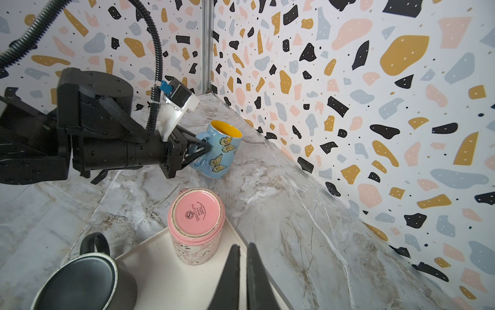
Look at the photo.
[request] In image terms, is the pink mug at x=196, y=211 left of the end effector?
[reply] yes
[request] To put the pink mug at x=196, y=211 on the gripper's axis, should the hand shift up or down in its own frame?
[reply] down
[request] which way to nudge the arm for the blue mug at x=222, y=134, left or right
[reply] left
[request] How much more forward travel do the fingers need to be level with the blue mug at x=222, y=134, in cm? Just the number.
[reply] 28.7
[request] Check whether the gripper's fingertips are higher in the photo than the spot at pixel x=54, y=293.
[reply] yes
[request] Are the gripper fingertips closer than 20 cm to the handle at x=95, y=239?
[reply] no
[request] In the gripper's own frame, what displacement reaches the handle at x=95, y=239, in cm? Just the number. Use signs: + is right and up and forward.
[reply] (-21.4, -13.2, 11.5)
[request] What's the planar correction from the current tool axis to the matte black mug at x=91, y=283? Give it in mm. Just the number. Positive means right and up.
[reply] (-182, -138)
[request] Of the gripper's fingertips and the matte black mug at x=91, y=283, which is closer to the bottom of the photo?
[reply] the matte black mug at x=91, y=283
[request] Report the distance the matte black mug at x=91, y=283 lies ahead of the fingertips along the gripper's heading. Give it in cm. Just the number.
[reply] 6.2
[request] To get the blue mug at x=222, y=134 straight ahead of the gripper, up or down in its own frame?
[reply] down
